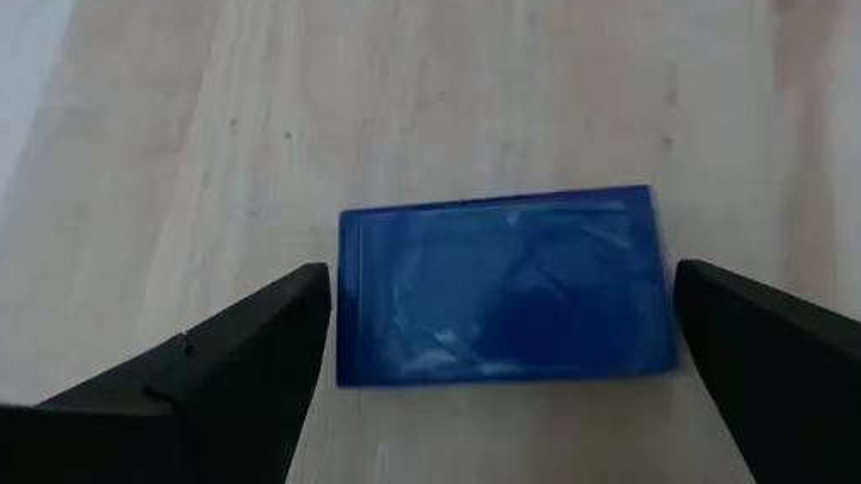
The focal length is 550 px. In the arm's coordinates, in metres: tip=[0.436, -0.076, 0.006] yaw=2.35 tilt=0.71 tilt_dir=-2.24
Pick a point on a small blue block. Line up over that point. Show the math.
Small blue block: at (503, 289)
Spot straight below the gripper: (500, 280)
Error right in the image ≈ 0.001 m
Error up in the image ≈ -0.004 m
Image right, in the arm's axes = (cos(yaw), sin(yaw)) = (cos(2.35), sin(2.35)) = (-0.703, 0.711)
Image up, in the arm's axes = (-sin(yaw), cos(yaw)) = (-0.711, -0.703)
Move = error right · image right + error up · image up = 0.001 · (-0.703, 0.711) + (-0.004) · (-0.711, -0.703) = (0.002, 0.004) m
Target = tip + move = (0.436, -0.076) + (0.002, 0.004) = (0.438, -0.072) m
Distance to move = √(0.002² + 0.004²) = 0.004 m
Lined up to begin with (within 0.02 m)? 0.004 < 0.02, so yes
